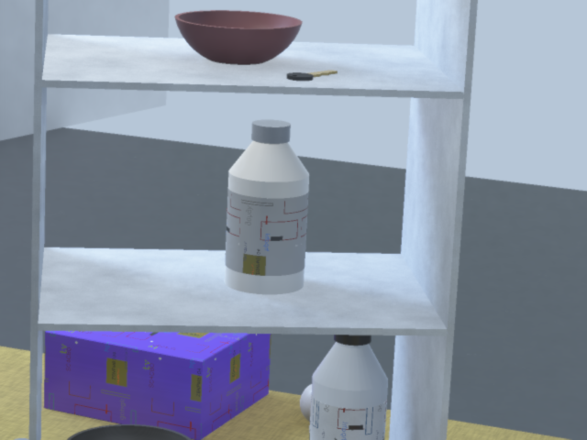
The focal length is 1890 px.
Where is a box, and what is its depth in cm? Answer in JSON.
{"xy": [156, 377], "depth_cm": 166.8}
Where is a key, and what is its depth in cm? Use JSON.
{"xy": [308, 75], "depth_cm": 137.4}
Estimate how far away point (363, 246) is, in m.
5.109
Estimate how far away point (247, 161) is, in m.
1.456
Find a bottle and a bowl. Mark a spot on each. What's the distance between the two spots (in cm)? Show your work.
Bottle: pixel (348, 392), depth ≈ 148.5 cm
Bowl: pixel (236, 39), depth ≈ 139.5 cm
Gap in the image plane ≈ 28.2 cm
Depth gap = 148.5 - 139.5 = 9.0 cm
Distance = √(gap in the image plane² + depth gap²) = √(28.2² + 9.0²) = 29.6 cm
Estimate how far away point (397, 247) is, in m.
5.117
